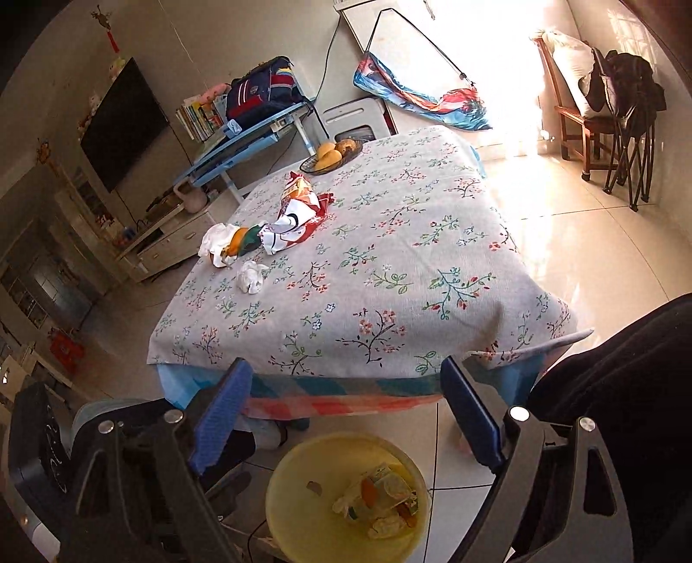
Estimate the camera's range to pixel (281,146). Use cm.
~140.7 centimetres

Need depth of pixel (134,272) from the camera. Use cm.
~203.4 centimetres

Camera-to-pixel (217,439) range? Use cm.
~7.0 centimetres

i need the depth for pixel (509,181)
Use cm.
~96.2 centimetres

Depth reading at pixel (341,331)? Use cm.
~20.6 centimetres

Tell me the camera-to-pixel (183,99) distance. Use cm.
~115.7 centimetres

